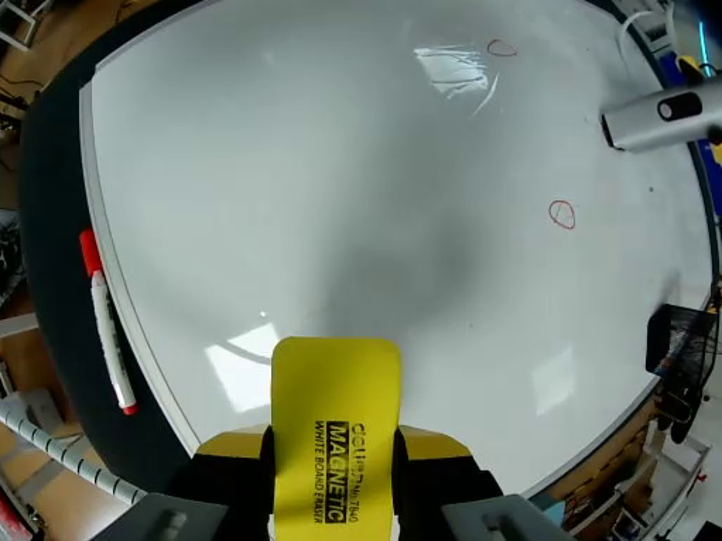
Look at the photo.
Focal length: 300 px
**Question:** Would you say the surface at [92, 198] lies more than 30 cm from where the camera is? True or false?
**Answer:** False

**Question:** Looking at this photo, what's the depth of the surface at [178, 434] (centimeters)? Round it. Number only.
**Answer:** 17

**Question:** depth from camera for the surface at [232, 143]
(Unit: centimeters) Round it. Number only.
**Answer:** 18

